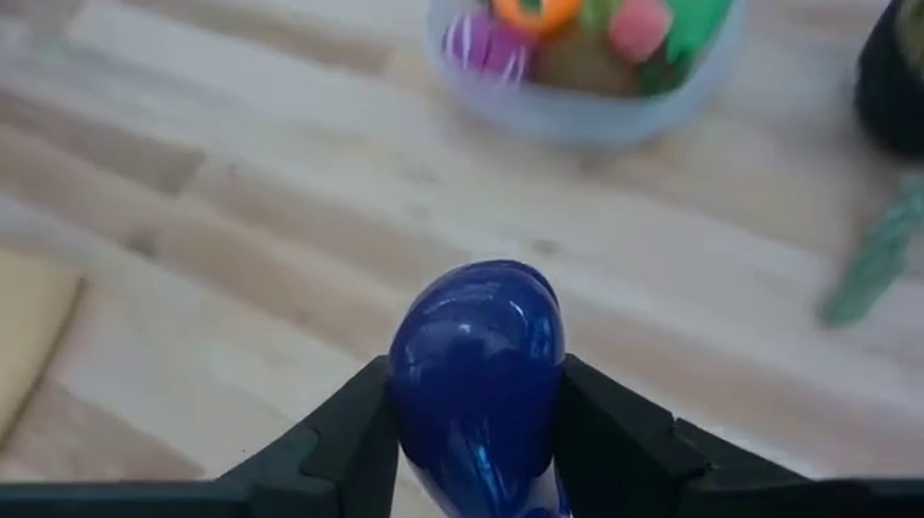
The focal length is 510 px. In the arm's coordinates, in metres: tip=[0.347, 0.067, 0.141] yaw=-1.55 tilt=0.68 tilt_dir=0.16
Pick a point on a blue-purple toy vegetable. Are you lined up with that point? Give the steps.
Blue-purple toy vegetable: at (478, 353)
Going straight down, the gripper lands at: (473, 372)
Offset right in the picture ≈ 0.002 m
Offset up in the picture ≈ 0.000 m
Picture right, in the arm's axes = (cos(yaw), sin(yaw)) = (cos(-1.55), sin(-1.55)) = (0.021, -1.000)
Picture up, in the arm's axes = (-sin(yaw), cos(yaw)) = (1.000, 0.021)
Move = offset right × picture right + offset up × picture up = 0.002 × (0.021, -1.000) + 0.000 × (1.000, 0.021) = (0.000, -0.002) m
New position = tip + move = (0.347, 0.067) + (0.000, -0.002) = (0.347, 0.065) m
Length of the move = √(0.000² + (-0.002)²) = 0.002 m
Lined up (within 0.02 m)? 0.002 < 0.02, so yes
